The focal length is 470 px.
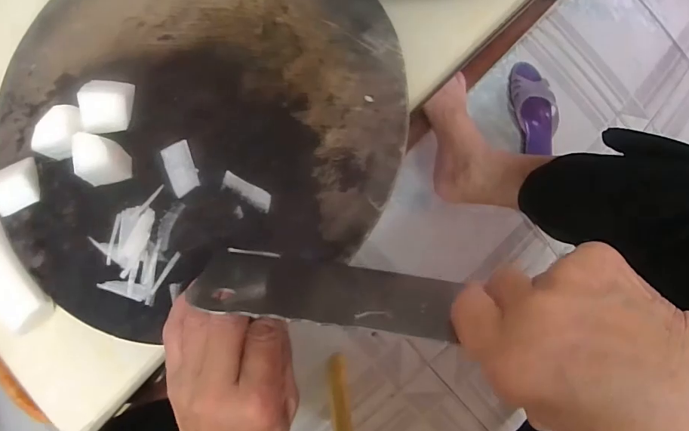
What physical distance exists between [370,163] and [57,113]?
201 mm

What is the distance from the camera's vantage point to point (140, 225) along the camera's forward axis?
272 mm

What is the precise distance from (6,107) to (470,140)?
51.9cm

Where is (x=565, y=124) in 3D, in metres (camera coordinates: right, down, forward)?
(0.417, -0.177, 0.794)

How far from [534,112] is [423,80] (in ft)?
1.85

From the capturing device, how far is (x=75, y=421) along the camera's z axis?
0.988 ft

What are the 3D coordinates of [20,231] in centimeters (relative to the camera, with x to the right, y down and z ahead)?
(-23.3, 0.7, 27.7)

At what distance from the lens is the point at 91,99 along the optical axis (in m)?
0.27

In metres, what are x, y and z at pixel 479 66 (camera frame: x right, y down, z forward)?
(0.209, -0.230, 0.667)

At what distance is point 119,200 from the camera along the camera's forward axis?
0.909 ft

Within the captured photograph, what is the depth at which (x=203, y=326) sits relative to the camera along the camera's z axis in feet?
0.75

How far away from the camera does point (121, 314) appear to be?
27.2 centimetres

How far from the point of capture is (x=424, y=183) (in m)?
0.79

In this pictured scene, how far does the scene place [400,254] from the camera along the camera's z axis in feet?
2.54

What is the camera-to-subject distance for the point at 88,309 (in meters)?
0.27
